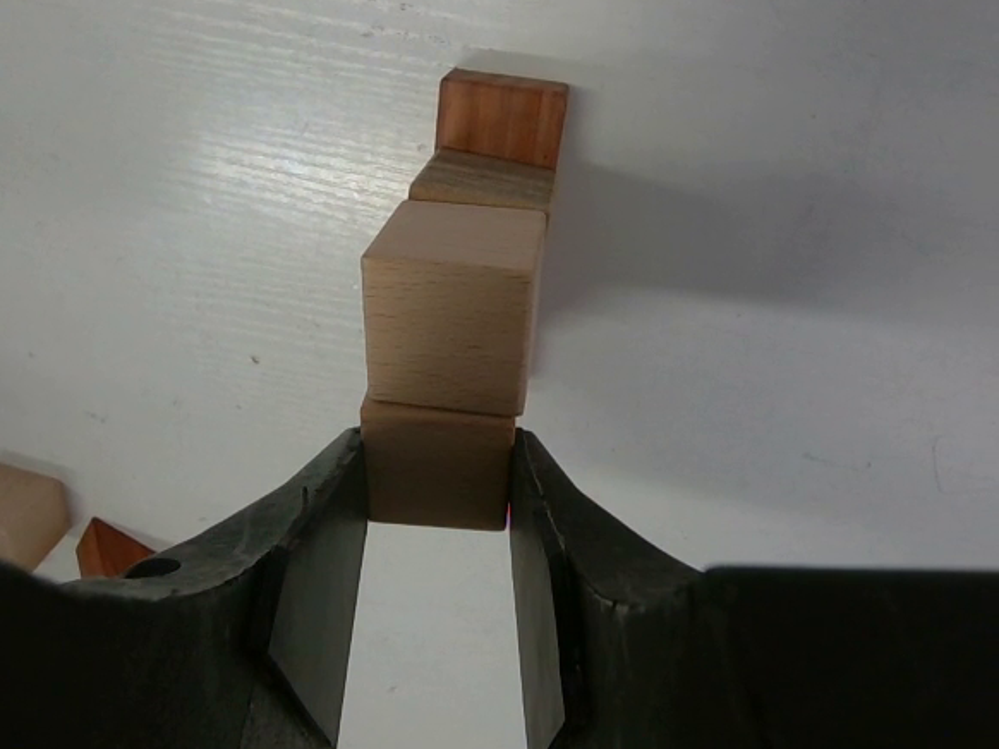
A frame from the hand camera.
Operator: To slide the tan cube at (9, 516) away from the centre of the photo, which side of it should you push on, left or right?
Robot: right
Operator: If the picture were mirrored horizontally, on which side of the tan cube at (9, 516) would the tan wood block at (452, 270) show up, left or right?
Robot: left
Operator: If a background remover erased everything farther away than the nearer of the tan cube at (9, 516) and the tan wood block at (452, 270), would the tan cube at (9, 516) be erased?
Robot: yes
